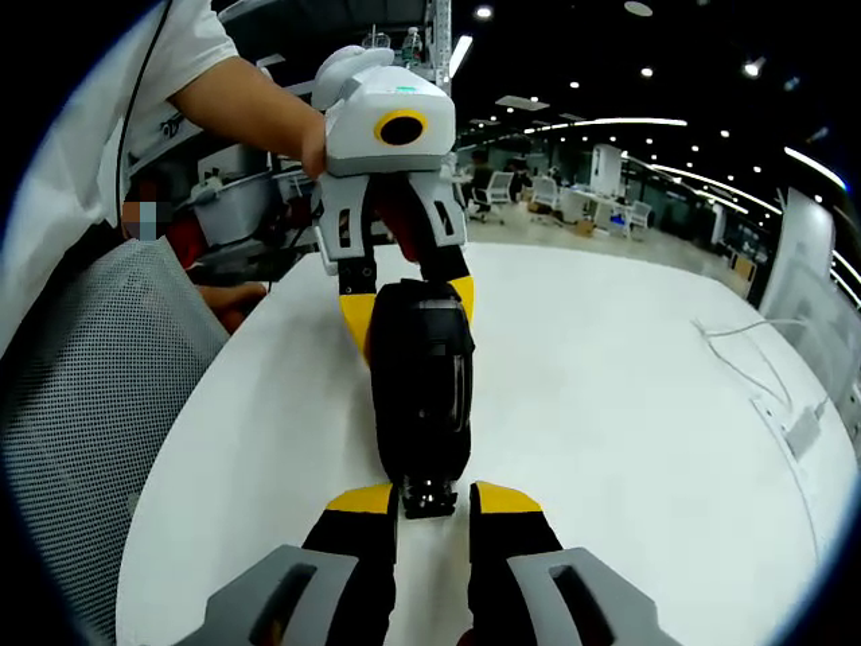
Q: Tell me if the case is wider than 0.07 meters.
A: No
